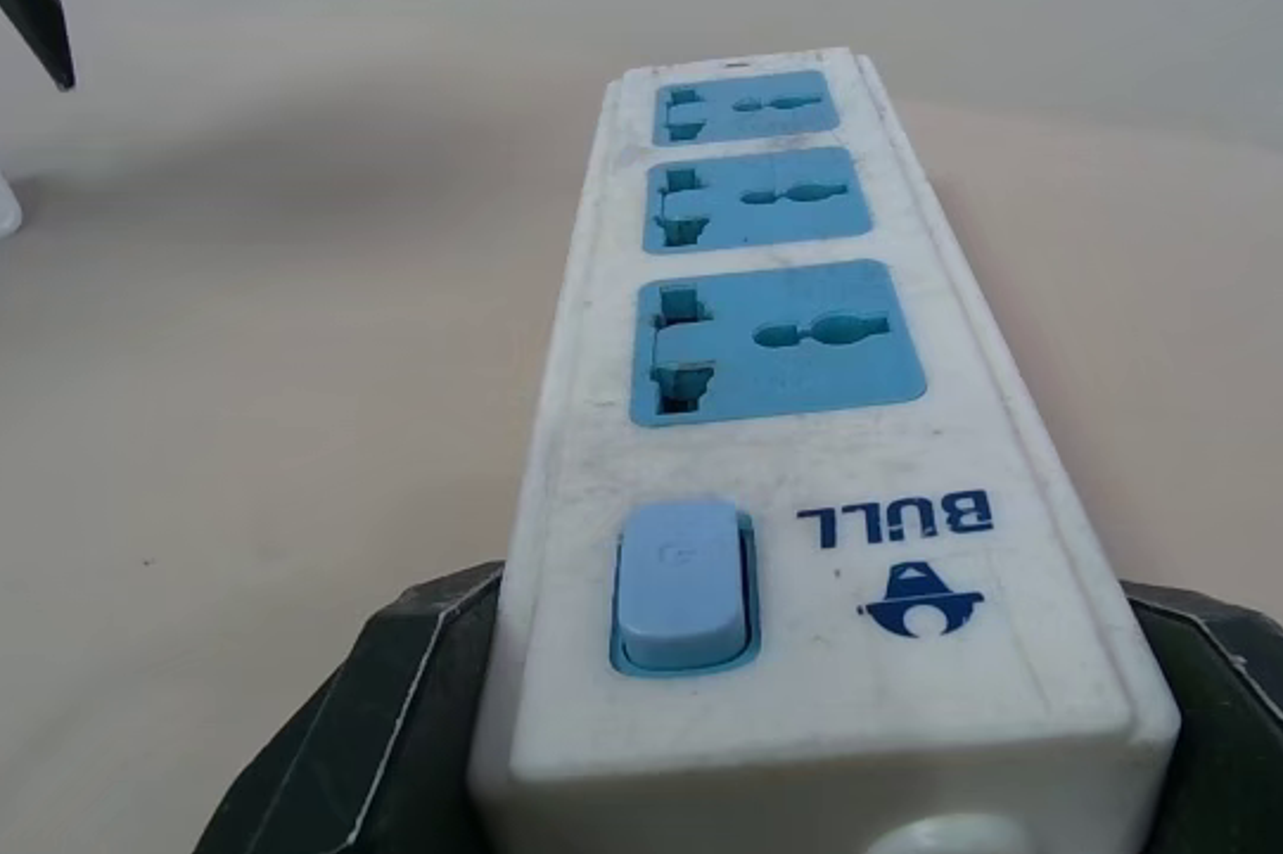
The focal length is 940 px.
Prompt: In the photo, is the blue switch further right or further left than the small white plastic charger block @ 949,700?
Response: left

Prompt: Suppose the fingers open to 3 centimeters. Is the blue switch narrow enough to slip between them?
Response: yes

